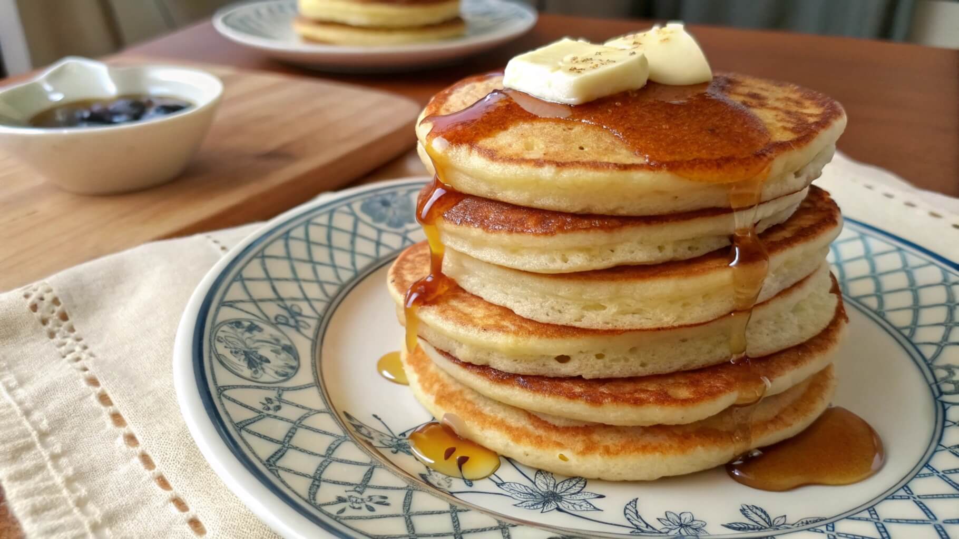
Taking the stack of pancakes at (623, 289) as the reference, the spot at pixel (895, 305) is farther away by 7cm.
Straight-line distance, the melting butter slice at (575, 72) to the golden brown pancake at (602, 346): 7cm.
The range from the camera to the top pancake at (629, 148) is 25cm.
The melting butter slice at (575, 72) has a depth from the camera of 27cm.
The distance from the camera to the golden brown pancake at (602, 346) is 26cm.
